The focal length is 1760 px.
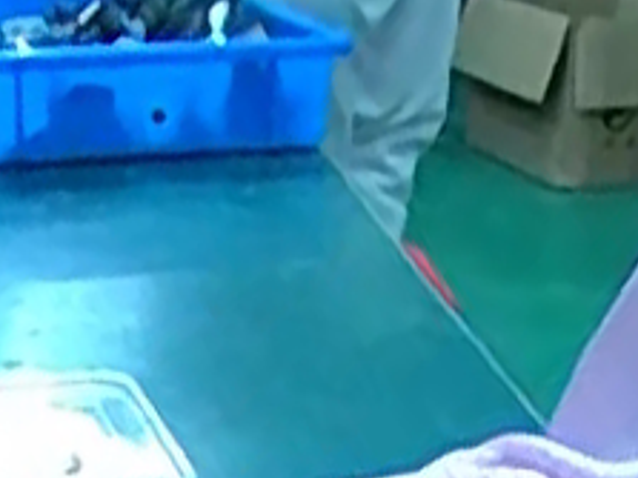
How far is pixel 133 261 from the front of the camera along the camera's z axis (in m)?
0.971

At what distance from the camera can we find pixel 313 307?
2.893 ft

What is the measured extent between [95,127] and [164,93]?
5.6cm

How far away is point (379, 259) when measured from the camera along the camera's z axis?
3.169ft

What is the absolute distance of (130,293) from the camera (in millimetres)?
910

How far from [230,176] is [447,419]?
0.433 meters

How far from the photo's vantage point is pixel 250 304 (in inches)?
34.94

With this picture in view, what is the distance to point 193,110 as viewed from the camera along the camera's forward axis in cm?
121.3

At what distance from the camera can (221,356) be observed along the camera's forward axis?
0.815 meters

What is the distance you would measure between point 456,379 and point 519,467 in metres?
0.471

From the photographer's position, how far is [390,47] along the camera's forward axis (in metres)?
1.618

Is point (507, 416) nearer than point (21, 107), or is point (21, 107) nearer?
point (507, 416)

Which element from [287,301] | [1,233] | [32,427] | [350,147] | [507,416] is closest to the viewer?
[32,427]

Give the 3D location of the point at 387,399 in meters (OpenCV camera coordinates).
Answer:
(0.030, 0.070, 0.775)

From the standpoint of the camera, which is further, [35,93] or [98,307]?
[35,93]

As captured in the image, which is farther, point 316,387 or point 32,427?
point 316,387

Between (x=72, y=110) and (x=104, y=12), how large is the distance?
0.872 ft

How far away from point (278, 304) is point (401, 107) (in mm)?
810

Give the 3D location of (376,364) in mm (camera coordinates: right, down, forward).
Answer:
(26, 58, 810)

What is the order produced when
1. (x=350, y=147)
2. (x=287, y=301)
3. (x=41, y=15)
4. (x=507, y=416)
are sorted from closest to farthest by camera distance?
(x=507, y=416) → (x=287, y=301) → (x=41, y=15) → (x=350, y=147)

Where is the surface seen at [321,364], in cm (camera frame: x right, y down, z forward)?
(0.1, 5.8, 80.8)

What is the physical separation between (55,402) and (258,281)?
0.324 m

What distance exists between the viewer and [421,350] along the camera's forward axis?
83.0cm
